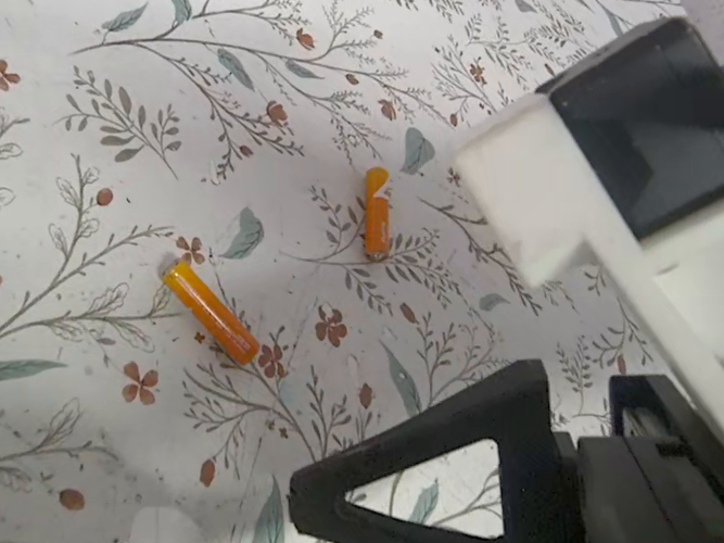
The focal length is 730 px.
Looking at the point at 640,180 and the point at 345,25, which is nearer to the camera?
the point at 640,180

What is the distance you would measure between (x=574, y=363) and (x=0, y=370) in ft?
0.985

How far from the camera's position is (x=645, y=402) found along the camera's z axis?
0.696 ft

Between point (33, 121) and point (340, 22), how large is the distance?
19.5cm

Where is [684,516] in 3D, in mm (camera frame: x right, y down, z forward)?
(55, 40, 153)

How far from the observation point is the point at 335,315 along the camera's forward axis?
0.313 meters

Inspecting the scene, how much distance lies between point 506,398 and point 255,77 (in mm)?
182

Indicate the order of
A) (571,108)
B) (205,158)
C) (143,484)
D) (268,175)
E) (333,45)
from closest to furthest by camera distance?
(571,108), (143,484), (205,158), (268,175), (333,45)

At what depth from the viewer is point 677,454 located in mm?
182

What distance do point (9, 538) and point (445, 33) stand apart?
361 mm

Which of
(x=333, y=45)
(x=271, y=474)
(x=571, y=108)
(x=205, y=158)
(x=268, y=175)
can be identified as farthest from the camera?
(x=333, y=45)

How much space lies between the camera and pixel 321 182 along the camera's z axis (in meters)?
0.334

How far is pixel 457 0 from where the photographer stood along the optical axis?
0.478 metres

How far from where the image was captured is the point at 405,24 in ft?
1.405

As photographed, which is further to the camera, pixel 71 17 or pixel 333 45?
pixel 333 45

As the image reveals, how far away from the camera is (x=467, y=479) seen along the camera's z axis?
1.091 ft

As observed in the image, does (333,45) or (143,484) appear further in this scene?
(333,45)

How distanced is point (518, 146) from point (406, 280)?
206 millimetres

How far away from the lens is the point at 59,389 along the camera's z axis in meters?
0.218

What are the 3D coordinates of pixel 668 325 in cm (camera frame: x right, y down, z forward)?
(5.2, 0.8, 14.9)

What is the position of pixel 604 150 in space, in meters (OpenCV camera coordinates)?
(0.041, -0.021, 0.145)

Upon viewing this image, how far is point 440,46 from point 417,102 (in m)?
0.056

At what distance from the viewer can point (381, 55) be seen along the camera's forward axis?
1.313 feet
